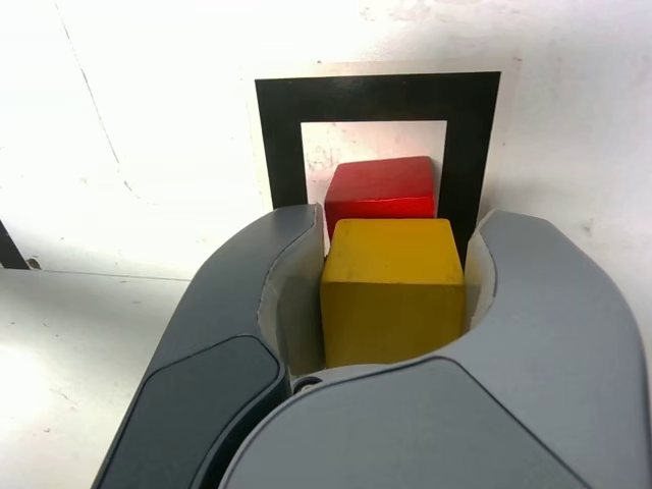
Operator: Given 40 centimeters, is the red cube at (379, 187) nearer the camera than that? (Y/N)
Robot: Y
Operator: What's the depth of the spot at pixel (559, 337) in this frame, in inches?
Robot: 2.5 inches
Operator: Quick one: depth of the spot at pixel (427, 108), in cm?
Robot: 16.1 centimeters
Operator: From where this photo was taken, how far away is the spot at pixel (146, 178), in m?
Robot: 0.201 meters
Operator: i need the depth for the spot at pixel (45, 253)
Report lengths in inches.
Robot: 9.6 inches
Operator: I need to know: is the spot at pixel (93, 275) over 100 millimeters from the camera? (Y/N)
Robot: Y
